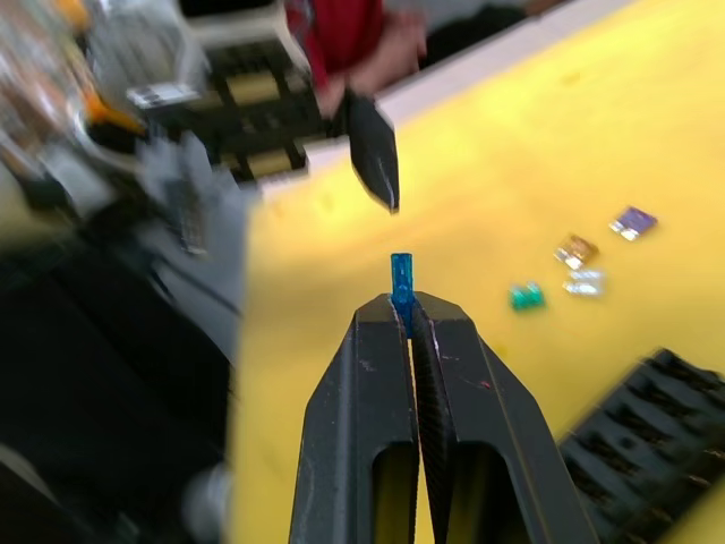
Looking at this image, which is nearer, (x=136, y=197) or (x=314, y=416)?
(x=314, y=416)

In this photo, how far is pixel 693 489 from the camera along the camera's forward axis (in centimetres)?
16.2

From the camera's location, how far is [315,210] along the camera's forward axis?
1.444 feet

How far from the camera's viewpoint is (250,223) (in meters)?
0.48

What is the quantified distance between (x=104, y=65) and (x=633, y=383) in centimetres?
32.9

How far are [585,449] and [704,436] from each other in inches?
1.62

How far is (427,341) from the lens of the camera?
0.07 m

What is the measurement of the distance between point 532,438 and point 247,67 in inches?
6.74

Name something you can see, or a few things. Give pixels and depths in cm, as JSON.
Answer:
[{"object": "fuse", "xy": [401, 277], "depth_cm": 9.9}]

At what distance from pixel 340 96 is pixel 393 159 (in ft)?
0.18

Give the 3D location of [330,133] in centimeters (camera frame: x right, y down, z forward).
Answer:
(-1.4, -6.6, 20.7)

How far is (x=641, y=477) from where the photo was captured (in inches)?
6.54

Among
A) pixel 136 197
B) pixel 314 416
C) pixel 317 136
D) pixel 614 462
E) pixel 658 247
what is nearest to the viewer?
pixel 314 416

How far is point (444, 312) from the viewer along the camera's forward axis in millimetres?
83

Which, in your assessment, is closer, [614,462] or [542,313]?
[614,462]

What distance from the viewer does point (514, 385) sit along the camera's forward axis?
68mm

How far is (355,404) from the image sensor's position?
63mm

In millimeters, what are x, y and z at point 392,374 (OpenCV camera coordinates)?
(5, 15, 67)
